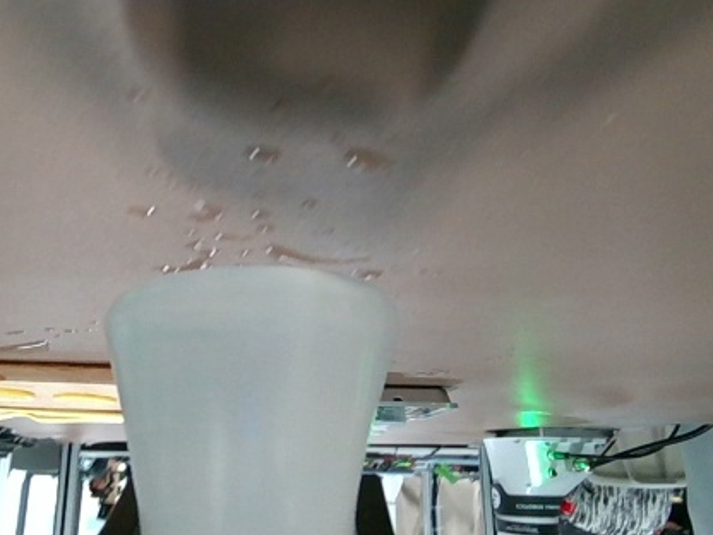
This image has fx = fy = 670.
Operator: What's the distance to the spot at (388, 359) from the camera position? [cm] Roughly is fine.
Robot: 14cm.
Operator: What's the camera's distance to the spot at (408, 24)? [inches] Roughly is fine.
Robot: 5in.
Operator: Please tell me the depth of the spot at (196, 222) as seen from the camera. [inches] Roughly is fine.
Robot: 9in.
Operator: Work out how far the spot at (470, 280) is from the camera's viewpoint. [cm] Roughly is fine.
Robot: 31cm.
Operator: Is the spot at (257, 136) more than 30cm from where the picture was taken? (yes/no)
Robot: No.
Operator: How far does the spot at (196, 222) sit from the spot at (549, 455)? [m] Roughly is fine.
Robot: 1.13m.
